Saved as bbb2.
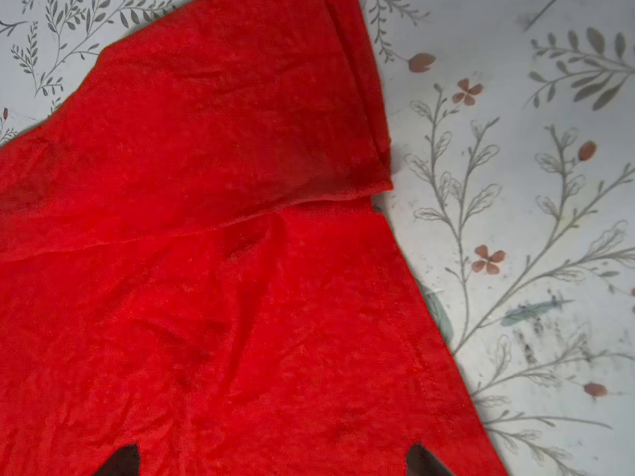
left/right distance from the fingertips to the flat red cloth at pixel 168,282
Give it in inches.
left by 2.7in
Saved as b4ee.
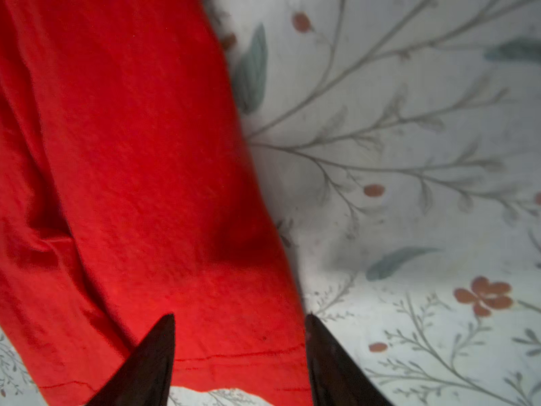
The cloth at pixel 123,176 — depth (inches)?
4.5in
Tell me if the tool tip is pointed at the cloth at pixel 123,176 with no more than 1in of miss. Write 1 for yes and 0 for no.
0
